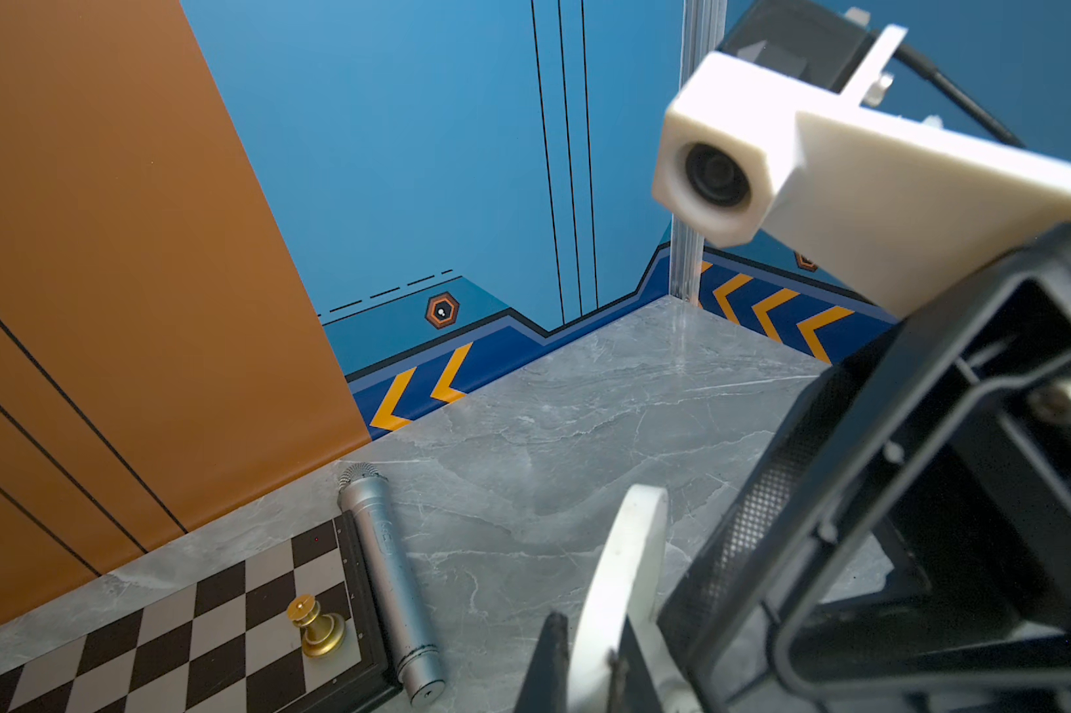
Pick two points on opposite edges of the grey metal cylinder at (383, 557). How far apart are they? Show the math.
Physical span ≈ 22.4 cm
Edges: (354, 464), (429, 702)
Apparent span = sqrt((429 - 354)^2 + (702 - 464)^2) = 250 px
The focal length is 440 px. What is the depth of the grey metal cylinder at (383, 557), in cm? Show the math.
Distance from the camera = focal length * physical span / apparent span = 440 * 22.4 / 250 = 39.4 cm
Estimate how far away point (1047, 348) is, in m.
0.065
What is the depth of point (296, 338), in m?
0.476
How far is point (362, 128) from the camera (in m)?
0.441
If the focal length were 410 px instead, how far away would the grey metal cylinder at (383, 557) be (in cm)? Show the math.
Distance from the camera = focal length * physical span / apparent span = 410 * 22.4 / 250 = 36.7 cm
